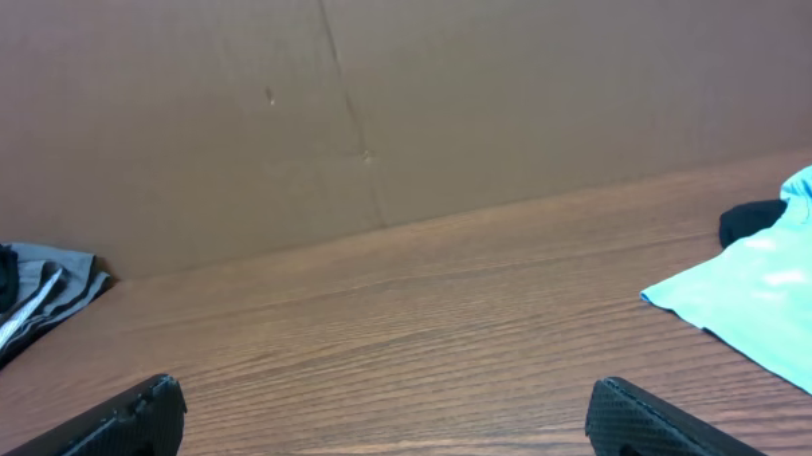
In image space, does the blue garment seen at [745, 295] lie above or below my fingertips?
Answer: Above.
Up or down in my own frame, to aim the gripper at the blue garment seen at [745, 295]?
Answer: down
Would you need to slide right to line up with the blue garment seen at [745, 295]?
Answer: Yes.
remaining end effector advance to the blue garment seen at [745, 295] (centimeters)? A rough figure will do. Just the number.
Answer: 22
